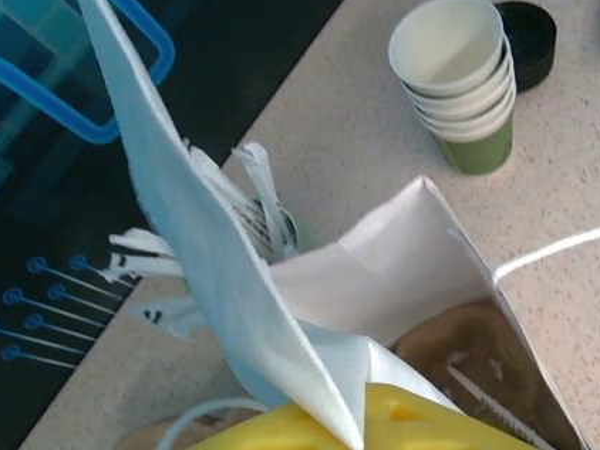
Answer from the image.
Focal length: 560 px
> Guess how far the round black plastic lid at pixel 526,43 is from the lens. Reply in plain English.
The round black plastic lid at pixel 526,43 appears at a camera distance of 53.6 centimeters.
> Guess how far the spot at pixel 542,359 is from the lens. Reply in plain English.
The spot at pixel 542,359 appears at a camera distance of 45.4 centimeters.
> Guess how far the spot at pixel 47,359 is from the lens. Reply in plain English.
The spot at pixel 47,359 appears at a camera distance of 63.5 centimeters.
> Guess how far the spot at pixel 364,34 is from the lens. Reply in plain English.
The spot at pixel 364,34 appears at a camera distance of 68.2 centimeters.
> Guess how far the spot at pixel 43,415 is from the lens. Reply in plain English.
The spot at pixel 43,415 appears at a camera distance of 66.0 centimeters.
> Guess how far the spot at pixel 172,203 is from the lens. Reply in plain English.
The spot at pixel 172,203 appears at a camera distance of 9.7 centimeters.
